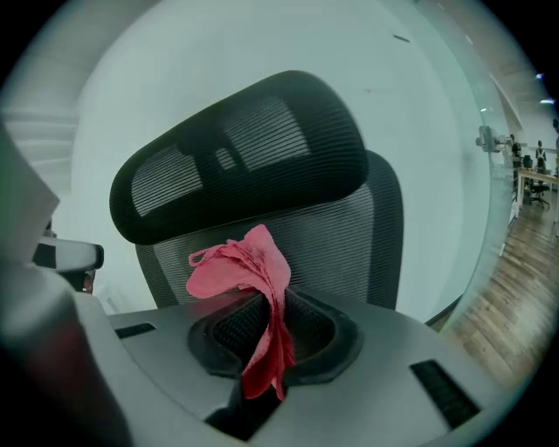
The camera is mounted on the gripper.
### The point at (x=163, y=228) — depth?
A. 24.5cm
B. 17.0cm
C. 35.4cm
B

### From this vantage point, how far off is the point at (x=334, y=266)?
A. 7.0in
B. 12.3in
A

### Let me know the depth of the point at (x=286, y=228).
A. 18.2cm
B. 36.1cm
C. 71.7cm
A

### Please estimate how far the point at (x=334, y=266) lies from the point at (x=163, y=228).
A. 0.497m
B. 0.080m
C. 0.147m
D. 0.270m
D

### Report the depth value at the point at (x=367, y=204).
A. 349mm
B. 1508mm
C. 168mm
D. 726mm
C

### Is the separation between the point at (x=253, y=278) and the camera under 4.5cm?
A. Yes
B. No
B

